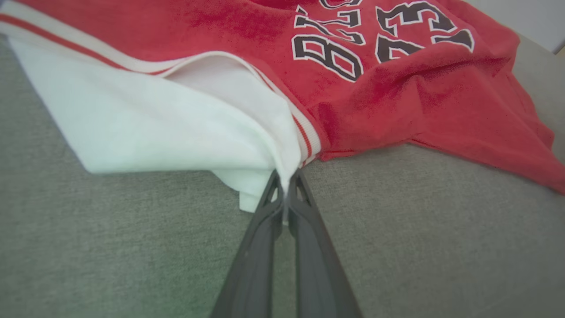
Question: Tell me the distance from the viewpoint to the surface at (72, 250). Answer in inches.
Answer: Approx. 3.7 inches

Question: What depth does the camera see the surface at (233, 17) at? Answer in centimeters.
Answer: Approx. 15.0 centimeters

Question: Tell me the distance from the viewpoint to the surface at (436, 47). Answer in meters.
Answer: Approx. 0.150 meters

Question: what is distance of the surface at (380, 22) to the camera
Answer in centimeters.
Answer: Approx. 19.5 centimeters

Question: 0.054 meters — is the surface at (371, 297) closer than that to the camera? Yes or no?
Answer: No

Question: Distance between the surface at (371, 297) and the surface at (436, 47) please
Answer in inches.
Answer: Approx. 6.9 inches

